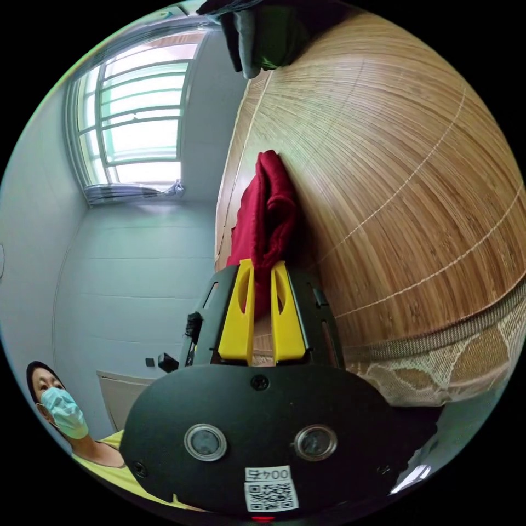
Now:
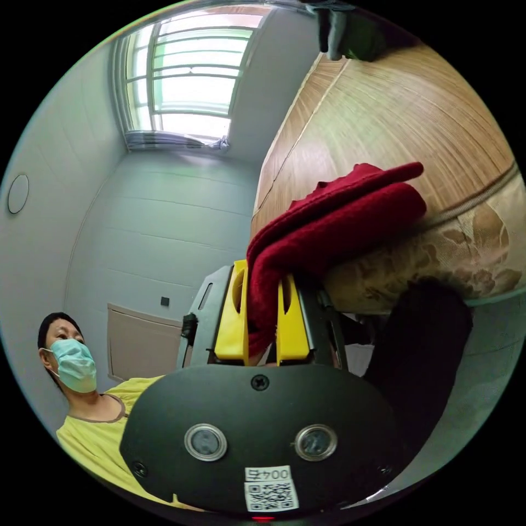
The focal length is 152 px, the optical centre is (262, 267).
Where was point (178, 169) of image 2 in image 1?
[139, 222]
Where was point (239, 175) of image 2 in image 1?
[199, 217]
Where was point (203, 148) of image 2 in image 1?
[159, 196]
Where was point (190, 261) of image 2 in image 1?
[167, 315]
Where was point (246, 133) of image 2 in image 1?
[197, 173]
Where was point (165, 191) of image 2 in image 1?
[130, 247]
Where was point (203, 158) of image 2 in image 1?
[161, 206]
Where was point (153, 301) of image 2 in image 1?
[139, 363]
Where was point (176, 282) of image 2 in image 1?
[158, 339]
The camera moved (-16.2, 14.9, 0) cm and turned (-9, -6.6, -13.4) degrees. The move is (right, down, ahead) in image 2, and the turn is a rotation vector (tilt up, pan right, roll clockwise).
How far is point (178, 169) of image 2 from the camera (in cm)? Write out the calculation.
In image 1: (139, 222)
Lens distortion: too large to triangulate
Depth ≈ 216.0 cm
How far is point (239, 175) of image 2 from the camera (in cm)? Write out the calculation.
In image 1: (199, 217)
Lens distortion: too large to triangulate
Depth ≈ 247.9 cm
